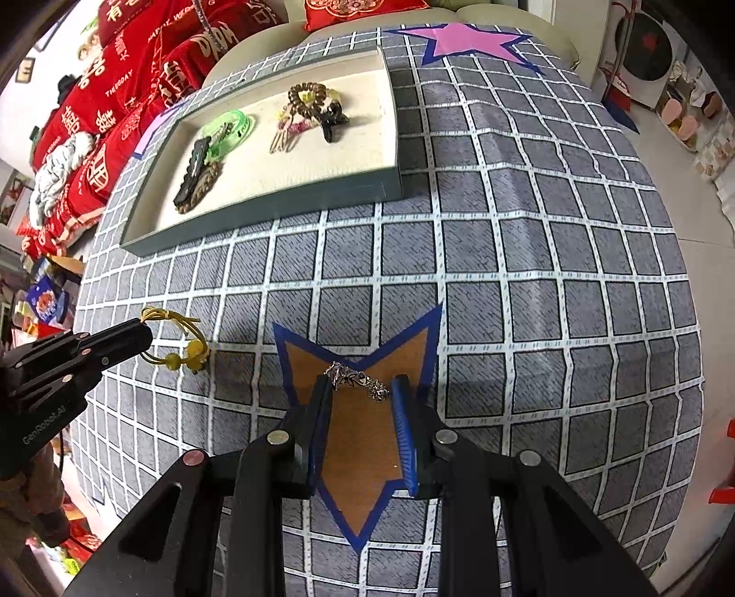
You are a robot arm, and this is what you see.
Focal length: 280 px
shallower of the spot at pixel [266, 463] and the spot at pixel [278, 284]	The spot at pixel [266, 463].
the spot at pixel [199, 131] / the spot at pixel [567, 458] distance	20.1 inches.
estimated depth of the spot at pixel [292, 490]	2.4 inches.
camera depth of the spot at pixel [199, 131]	11.1 inches.
distance camera to the spot at pixel [274, 230]	7.8 inches.
the spot at pixel [375, 247] z-depth	7.0 inches.
camera depth of the spot at pixel [567, 458]	4.6 inches.
